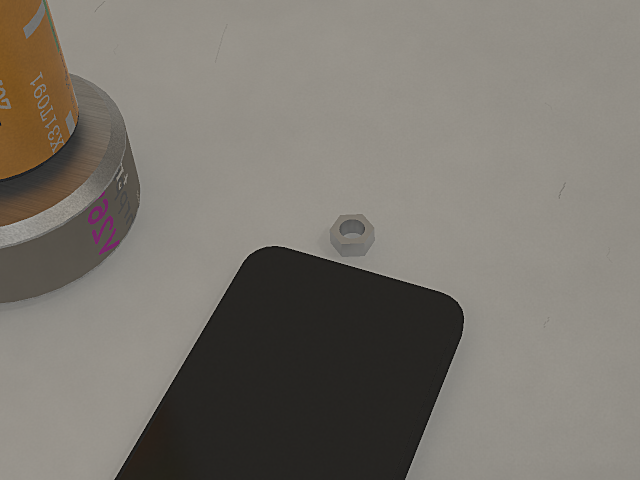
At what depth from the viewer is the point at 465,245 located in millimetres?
341

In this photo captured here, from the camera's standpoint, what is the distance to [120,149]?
0.332 m

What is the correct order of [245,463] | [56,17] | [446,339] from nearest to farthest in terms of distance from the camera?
[245,463]
[446,339]
[56,17]

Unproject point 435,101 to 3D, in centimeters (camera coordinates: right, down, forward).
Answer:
(4.3, -5.2, 38.8)

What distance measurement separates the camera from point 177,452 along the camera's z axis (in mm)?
286

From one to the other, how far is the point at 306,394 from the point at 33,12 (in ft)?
0.436

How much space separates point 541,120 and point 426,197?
5.8cm

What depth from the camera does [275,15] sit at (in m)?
0.427

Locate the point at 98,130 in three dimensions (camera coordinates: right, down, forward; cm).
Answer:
(-7.2, -3.5, 33.4)

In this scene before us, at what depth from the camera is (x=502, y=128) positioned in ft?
1.235

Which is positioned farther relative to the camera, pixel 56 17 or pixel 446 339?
pixel 56 17

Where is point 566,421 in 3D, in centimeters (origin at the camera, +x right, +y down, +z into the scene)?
(7.1, 5.2, 29.5)

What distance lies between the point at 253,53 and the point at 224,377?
15.9 centimetres

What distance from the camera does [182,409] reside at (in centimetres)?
29.5

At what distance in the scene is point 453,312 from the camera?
1.026 feet

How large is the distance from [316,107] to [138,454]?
158 millimetres

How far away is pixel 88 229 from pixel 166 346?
44mm

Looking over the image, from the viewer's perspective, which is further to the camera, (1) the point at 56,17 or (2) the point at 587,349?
(1) the point at 56,17

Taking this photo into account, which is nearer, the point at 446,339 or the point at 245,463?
the point at 245,463

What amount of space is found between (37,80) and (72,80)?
0.051 meters

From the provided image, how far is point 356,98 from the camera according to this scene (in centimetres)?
39.1

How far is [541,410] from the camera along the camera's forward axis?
29.8cm

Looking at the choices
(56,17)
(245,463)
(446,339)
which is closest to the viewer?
(245,463)
